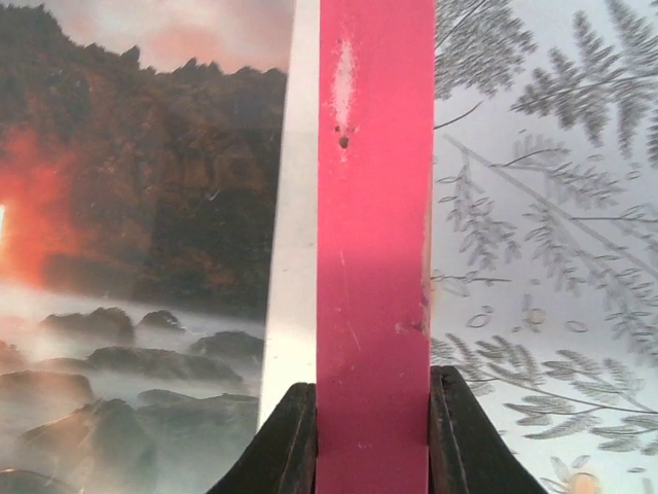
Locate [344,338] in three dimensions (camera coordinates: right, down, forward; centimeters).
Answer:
(0.3, 1.7, 8.3)

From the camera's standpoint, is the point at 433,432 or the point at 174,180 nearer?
the point at 433,432

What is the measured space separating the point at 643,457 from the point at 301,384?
6.21 inches

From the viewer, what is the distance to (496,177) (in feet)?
0.603

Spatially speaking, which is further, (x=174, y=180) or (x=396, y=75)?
(x=174, y=180)

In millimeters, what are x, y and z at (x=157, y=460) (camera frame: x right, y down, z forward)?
(-68, 85, 176)

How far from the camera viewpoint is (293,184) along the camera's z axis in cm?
18.6

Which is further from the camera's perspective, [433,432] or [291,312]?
[291,312]

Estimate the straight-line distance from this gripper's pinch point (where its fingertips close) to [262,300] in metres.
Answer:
0.093

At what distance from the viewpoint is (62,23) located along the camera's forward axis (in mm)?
206

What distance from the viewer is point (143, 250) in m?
0.189

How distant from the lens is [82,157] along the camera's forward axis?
19.7cm

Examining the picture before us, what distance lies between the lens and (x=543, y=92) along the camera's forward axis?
188mm

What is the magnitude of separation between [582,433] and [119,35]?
10.25 inches

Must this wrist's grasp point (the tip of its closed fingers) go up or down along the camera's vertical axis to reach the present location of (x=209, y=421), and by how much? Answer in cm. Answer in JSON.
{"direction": "down", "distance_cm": 3.5}

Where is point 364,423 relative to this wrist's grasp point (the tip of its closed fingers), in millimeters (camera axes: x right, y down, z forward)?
(1, -2, -13)

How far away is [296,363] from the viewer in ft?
0.578

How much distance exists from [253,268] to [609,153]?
15.7 cm

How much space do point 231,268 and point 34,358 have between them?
9.1cm

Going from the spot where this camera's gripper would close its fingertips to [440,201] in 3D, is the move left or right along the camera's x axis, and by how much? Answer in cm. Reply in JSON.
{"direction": "right", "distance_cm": 4.2}

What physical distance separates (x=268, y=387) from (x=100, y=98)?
0.482 ft

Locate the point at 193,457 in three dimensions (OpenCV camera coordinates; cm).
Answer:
(-5.4, 8.3, 17.5)

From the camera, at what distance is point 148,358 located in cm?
18.2

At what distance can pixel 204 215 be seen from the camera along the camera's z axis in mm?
188

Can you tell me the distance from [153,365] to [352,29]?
6.00 inches
